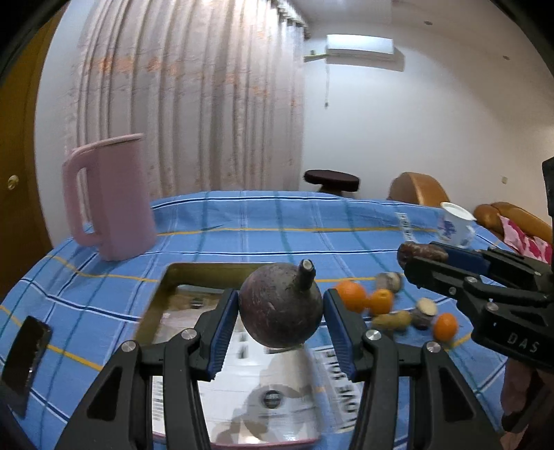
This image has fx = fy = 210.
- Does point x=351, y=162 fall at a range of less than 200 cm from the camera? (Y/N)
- N
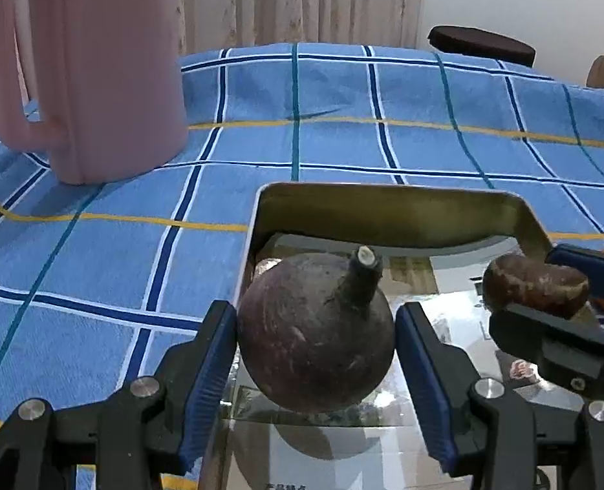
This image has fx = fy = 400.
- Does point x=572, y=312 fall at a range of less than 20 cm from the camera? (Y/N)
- Y
